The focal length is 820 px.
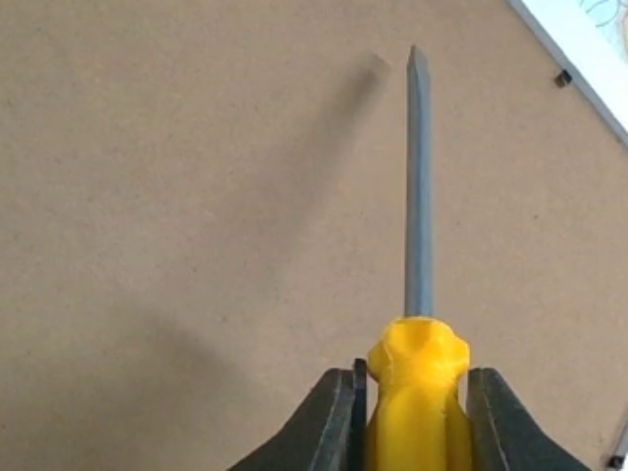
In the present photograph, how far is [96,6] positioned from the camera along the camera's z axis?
0.185 m

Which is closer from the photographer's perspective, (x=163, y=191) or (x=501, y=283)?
(x=163, y=191)

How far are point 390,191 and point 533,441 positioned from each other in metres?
0.125

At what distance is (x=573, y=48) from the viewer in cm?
25.0

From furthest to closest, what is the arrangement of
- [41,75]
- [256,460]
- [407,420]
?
[41,75] → [407,420] → [256,460]

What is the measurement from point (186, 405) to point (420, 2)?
0.405 ft

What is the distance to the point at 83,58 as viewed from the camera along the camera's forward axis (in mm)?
183

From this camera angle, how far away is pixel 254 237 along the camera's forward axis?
0.199m

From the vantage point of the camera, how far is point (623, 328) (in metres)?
0.258

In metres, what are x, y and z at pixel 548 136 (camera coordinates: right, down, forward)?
(0.072, -0.030, 0.246)

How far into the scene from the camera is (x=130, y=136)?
187mm

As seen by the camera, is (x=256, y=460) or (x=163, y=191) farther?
(x=163, y=191)

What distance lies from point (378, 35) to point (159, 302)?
91 mm

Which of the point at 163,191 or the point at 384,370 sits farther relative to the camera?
the point at 163,191

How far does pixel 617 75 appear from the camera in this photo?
0.853 ft

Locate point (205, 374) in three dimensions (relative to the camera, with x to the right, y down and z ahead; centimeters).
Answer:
(-2.4, 3.2, 19.1)

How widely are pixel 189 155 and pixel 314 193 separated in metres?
0.032

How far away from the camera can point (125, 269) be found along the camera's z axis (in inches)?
7.25

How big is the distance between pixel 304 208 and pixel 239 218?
0.017 metres

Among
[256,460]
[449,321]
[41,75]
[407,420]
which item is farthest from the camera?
[449,321]

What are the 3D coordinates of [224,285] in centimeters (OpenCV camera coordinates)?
(-2.0, 1.2, 19.4)

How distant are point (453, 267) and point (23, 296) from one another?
11.0cm

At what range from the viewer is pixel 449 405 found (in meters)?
0.126
